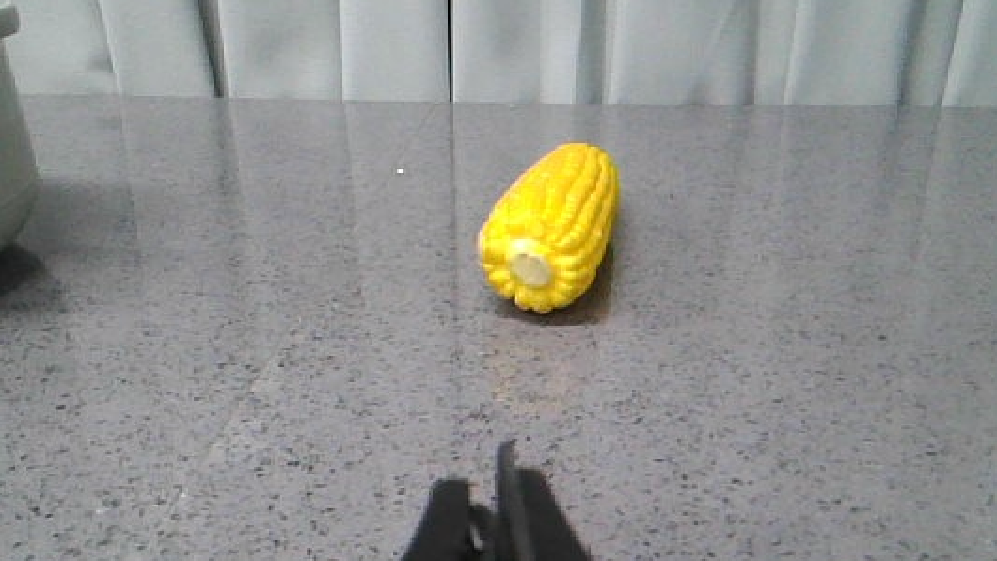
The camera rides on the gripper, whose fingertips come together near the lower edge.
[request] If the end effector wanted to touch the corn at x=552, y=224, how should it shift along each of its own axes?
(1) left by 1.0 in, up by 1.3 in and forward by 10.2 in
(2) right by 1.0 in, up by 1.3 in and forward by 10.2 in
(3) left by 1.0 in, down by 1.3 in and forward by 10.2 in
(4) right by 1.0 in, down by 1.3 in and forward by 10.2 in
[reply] (4)
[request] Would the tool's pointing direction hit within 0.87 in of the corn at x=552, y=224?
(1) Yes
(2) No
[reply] (2)
